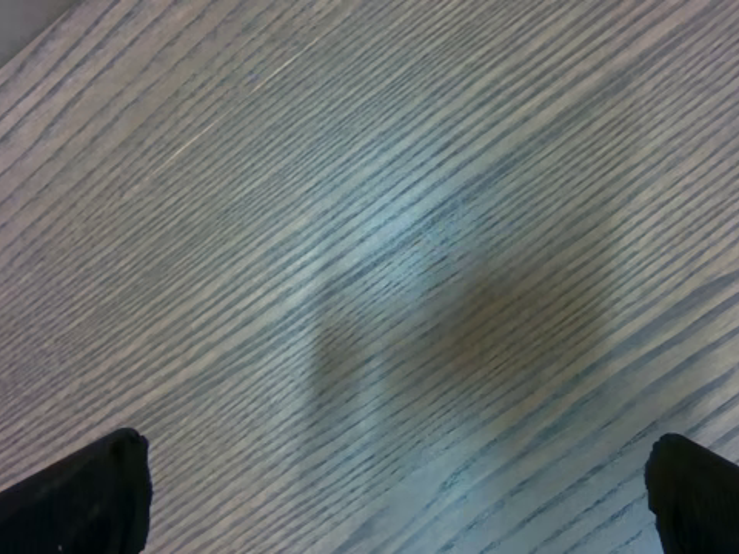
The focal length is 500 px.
Query: The surface at (350,490) is how far from the camera? No need to be exact.
Result: 20 centimeters
Query: Estimate how far from the lens the surface at (411,219) is. No need to be exact.
Result: 20 centimeters
Query: Tell me how far into the scene the surface at (96,488) sits, measured from the camera. No need to be exact.
Result: 8 centimeters
Query: Work out which of the surface at (724,205) and the surface at (222,468) is closer to the camera.
Result: the surface at (724,205)
Query: What's the distance from my viewpoint to the surface at (590,288)? No need to be exact.
Result: 18 centimeters
